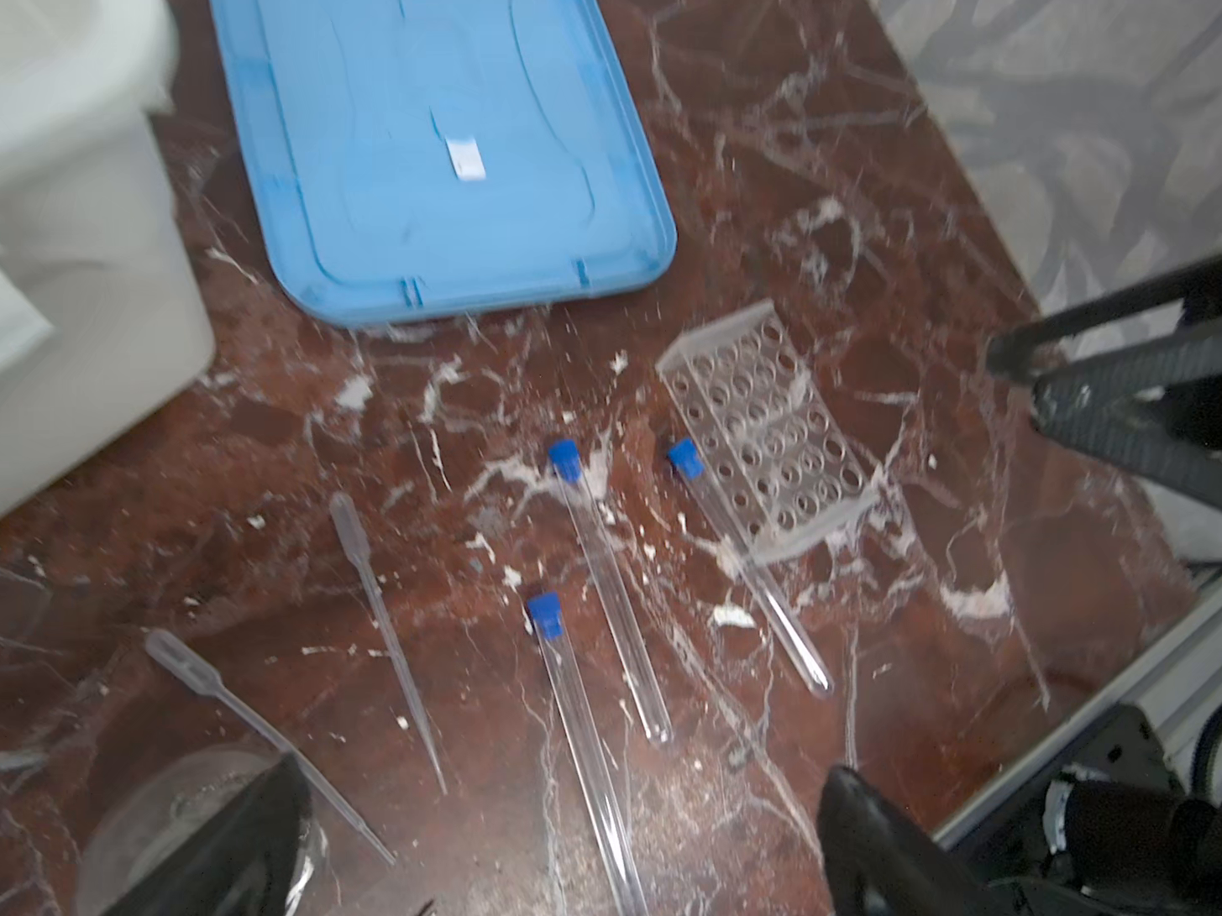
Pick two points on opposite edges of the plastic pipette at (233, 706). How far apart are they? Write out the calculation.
True size ≈ 12.3 cm
Endpoints: (149, 633), (365, 821)
Apparent size = √((365 − 149)² + (821 − 633)²) = 286 px
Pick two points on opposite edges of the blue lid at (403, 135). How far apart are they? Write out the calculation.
True size ≈ 25.1 cm
Endpoints: (243, 157), (633, 105)
Apparent size = √((633 − 243)² + (157 − 105)²) = 393 px
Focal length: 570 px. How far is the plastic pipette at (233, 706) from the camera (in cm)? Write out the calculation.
Depth = focal length × true size / apparent size = 570 × 12.3 / 286 = 24.5 cm
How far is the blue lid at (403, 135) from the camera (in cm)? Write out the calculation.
Depth = focal length × true size / apparent size = 570 × 25.1 / 393 = 36.4 cm
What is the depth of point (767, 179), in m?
0.436
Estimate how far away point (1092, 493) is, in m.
0.446
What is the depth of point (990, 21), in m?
0.524
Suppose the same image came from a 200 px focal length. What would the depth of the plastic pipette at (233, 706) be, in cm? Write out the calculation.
Depth = focal length × true size / apparent size = 200 × 12.3 / 286 = 8.6 cm
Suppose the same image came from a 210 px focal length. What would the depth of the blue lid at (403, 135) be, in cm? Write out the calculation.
Depth = focal length × true size / apparent size = 210 × 25.1 / 393 = 13.4 cm
